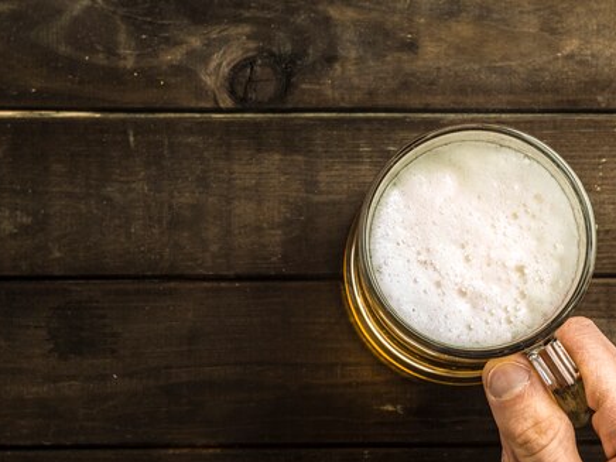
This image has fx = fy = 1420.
**Question:** Measure the mug rim seen at (x=568, y=301) to the mug handle seen at (x=561, y=379), straight line. Measure in inches. Answer in a sentence.
**Answer:** As the crow flies, the mug rim seen at (x=568, y=301) to the mug handle seen at (x=561, y=379) is 1.3 inches.

**Question:** Looking at the mug rim seen at (x=568, y=301), how wide is it, in inches? Answer in a sentence.
**Answer:** Edge to edge, the mug rim seen at (x=568, y=301) spans 3.4 inches.

**Question:** how far away is the mug handle seen at (x=561, y=379) from the camera in this shot
Measure in inches. Answer in a sentence.
**Answer:** In this image, the depth of the mug handle seen at (x=561, y=379) is roughly 20.9 inches.

